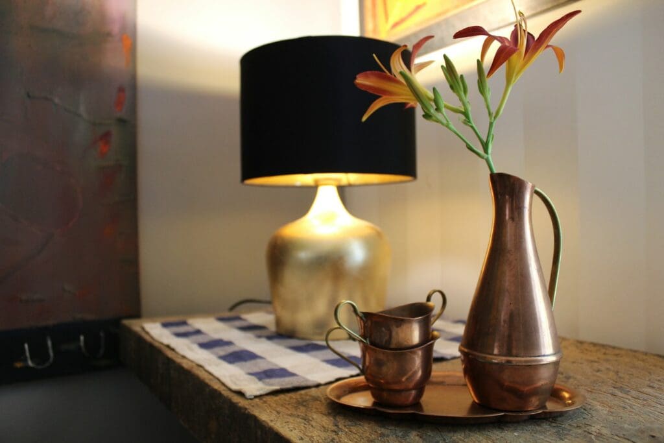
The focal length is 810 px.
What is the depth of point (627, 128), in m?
1.183
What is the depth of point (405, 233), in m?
1.677
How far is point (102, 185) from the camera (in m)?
1.574
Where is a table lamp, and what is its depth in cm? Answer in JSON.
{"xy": [323, 158], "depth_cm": 125.3}
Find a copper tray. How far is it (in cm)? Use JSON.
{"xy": [449, 402], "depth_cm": 90.9}
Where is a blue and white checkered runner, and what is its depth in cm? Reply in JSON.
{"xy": [271, 351], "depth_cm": 121.4}
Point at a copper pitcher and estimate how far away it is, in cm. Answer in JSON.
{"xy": [513, 307], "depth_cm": 84.1}
